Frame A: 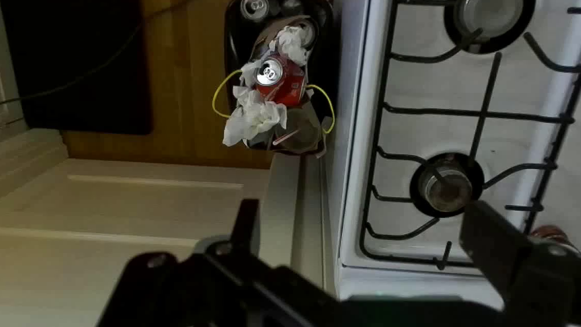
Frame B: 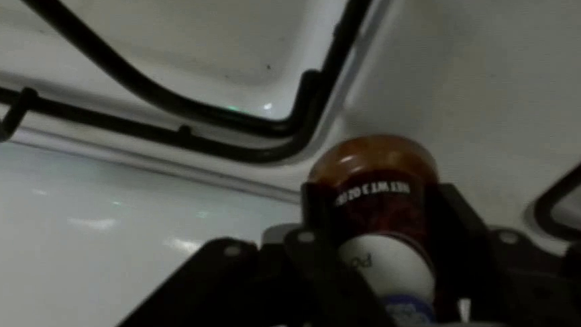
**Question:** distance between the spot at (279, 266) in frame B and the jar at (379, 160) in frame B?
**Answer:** 0.052 m.

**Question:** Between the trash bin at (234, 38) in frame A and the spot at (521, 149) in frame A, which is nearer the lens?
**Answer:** The spot at (521, 149) in frame A.

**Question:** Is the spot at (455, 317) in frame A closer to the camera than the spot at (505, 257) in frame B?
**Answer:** Yes.

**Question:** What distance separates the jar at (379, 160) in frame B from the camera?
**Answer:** 0.154 m.

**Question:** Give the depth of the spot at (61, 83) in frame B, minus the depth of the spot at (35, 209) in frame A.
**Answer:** -1.009 m.

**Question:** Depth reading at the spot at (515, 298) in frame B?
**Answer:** 0.095 m.

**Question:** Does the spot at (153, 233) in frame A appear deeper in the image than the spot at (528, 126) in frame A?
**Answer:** Yes.

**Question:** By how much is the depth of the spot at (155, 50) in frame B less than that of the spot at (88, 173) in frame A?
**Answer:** 1.319 m.

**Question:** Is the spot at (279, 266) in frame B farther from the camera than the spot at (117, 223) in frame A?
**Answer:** No.

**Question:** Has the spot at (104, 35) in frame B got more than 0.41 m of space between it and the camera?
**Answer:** No.

